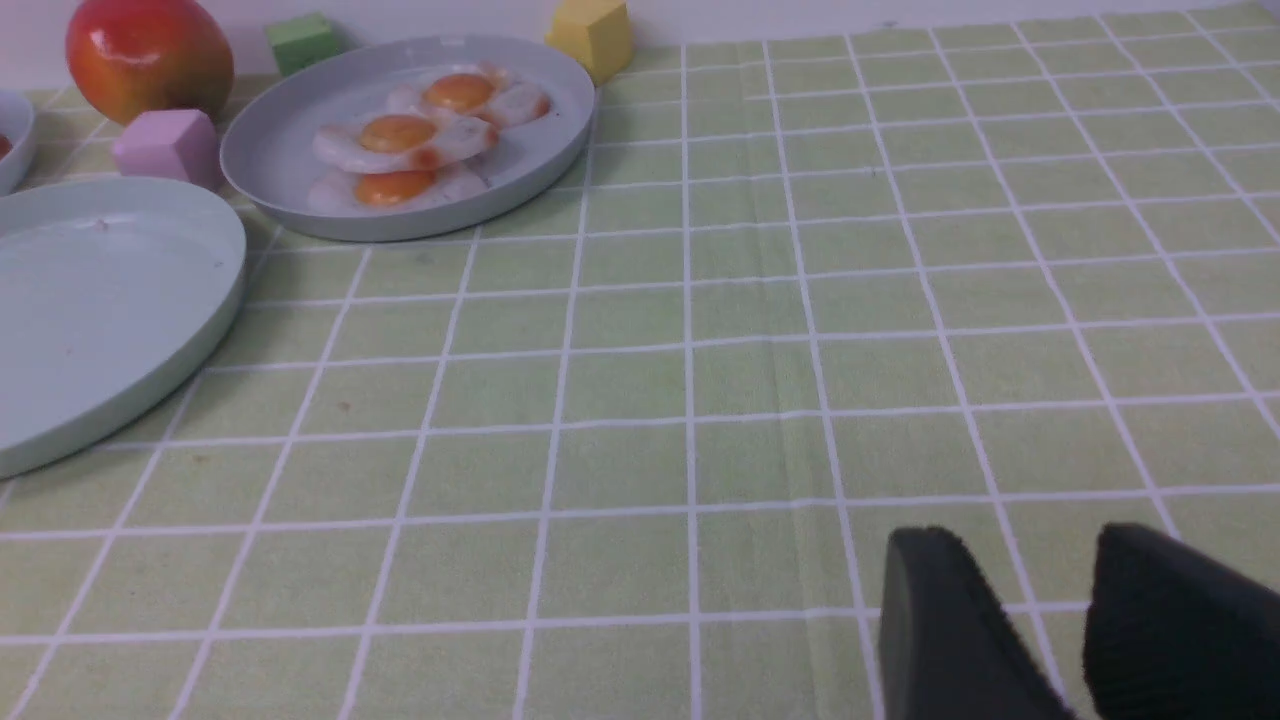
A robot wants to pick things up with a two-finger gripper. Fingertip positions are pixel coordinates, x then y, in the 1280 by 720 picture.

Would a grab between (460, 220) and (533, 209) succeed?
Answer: No

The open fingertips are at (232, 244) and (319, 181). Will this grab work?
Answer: No

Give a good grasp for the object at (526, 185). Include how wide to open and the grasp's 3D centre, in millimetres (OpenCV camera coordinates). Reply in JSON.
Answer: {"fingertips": [[309, 273], [397, 206]], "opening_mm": 57, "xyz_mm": [-137, -63, 411]}

